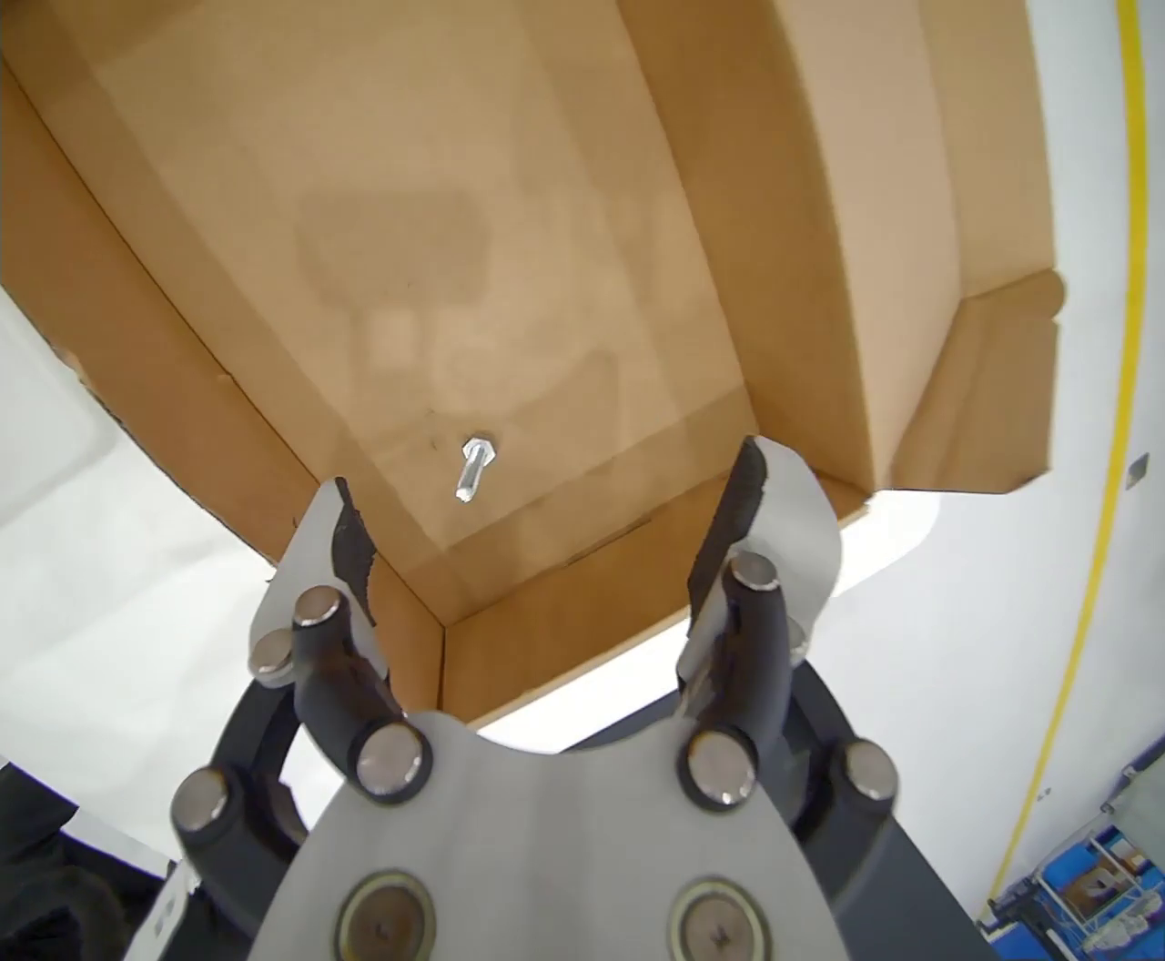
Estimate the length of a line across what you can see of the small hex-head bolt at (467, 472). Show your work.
Physical size ≈ 3.1 cm
Edges: (455, 496), (486, 438)
Apparent size = √((486 − 455)² + (496 − 438)²) = 66 px
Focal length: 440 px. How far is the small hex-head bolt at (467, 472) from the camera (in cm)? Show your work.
Distance from the camera = focal length × physical size / apparent size = 440 × 3.1 / 66 = 20.7 cm
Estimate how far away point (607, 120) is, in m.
0.166
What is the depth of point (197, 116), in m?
0.142
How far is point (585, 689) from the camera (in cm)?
28.1
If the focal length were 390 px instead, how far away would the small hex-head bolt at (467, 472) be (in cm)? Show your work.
Distance from the camera = focal length × physical size / apparent size = 390 × 3.1 / 66 = 18.3 cm
